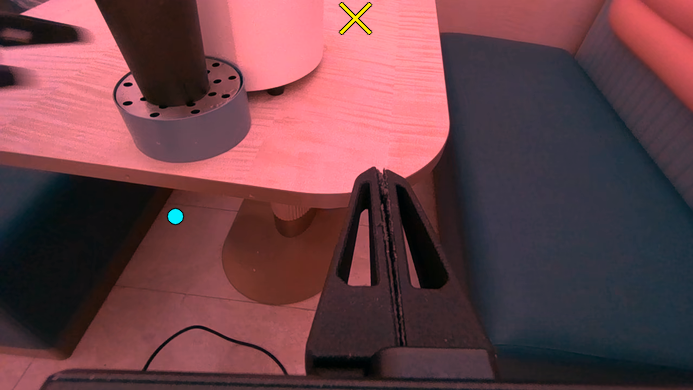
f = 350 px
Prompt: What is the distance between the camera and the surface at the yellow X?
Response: 588 mm

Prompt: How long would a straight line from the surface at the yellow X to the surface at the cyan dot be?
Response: 882 mm

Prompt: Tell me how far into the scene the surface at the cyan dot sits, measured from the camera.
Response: 1145 mm

